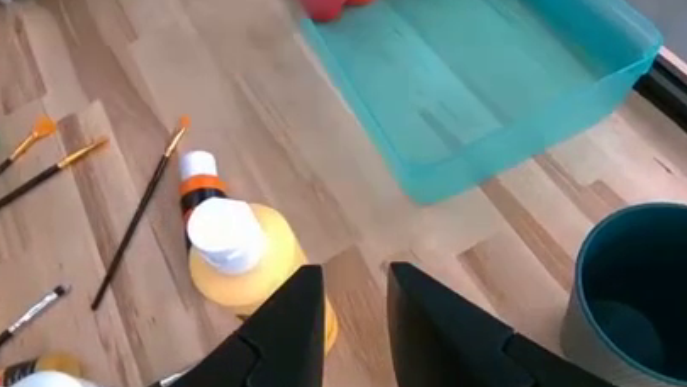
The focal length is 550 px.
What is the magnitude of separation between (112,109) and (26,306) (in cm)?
18.2

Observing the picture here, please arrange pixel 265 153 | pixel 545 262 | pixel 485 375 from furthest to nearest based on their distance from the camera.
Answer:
1. pixel 265 153
2. pixel 545 262
3. pixel 485 375

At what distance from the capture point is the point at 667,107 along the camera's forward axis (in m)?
0.398

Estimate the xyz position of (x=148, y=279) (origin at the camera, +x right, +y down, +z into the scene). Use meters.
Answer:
(-0.143, 0.063, 0.395)

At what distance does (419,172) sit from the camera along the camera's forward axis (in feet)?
1.144

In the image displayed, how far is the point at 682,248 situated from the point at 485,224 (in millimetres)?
126

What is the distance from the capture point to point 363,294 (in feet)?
1.209

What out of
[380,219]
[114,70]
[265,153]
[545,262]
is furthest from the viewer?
[114,70]

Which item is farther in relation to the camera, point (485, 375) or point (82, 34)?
point (82, 34)

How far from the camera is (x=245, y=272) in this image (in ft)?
0.760

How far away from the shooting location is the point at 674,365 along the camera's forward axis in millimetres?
307

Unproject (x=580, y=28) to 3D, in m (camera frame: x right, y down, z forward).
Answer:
(0.174, -0.122, 0.412)

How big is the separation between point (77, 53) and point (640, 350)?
52.6 cm

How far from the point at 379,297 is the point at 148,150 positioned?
0.757ft

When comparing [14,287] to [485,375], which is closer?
[485,375]

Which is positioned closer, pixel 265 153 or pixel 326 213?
pixel 326 213

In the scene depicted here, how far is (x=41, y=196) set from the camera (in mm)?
446

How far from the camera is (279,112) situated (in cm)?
45.1

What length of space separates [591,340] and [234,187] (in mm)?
267

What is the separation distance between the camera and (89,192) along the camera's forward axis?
0.439 metres

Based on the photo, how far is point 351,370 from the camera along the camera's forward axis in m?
0.346

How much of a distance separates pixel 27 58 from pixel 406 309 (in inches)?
22.37

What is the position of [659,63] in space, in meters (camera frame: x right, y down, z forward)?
(0.226, -0.093, 0.404)
